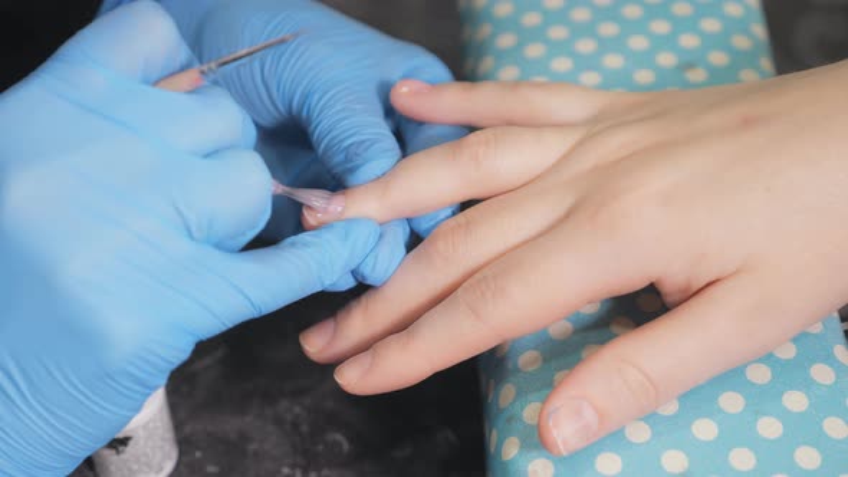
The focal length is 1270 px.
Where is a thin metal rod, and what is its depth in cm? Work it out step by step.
Location: (245, 53)
Edge pixels: (200, 71), (296, 33)
Span in pixels = √((296 − 200)² + (71 − 33)²) = 103 px
Physical span ≈ 3.2 cm
Distance from the camera = focal length × physical span / span in pixels = 1270 × 3.2 / 103 = 39.5 cm
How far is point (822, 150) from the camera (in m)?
0.366
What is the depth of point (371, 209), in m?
0.389
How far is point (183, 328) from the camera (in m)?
0.348
